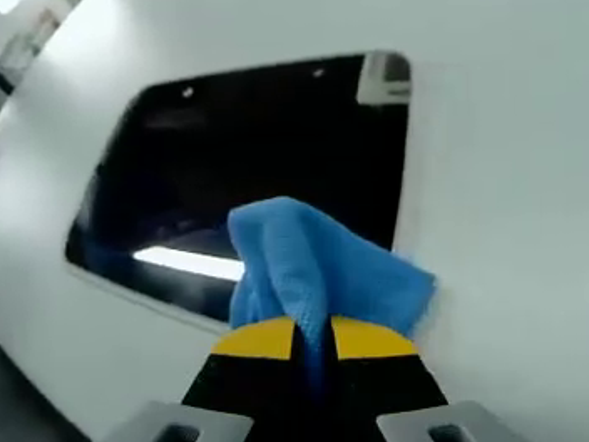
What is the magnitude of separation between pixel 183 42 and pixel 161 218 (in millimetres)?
189

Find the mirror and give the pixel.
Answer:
[245, 168]

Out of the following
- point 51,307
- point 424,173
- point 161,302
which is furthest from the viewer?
point 51,307

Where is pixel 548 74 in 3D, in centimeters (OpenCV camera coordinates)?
(13.5, -7.1, 14.0)

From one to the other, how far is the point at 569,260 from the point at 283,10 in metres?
0.260

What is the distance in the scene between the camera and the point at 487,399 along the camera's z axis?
10.5 centimetres

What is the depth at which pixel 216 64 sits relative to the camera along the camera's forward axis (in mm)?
247

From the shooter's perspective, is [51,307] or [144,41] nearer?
[51,307]

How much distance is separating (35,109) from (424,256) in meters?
0.538

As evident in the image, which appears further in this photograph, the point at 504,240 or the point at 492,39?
the point at 492,39

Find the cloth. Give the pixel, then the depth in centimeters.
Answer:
[313, 272], 12.0 centimeters

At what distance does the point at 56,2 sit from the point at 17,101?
4448mm

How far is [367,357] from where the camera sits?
89 millimetres

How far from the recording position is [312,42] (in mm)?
216

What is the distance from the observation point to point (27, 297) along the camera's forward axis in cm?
22.9

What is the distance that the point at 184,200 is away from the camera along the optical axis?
0.193 meters

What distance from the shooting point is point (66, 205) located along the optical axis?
25.3 centimetres

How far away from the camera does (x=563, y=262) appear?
0.111 m

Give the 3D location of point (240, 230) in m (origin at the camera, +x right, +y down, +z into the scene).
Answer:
(-0.022, 0.004, 0.142)
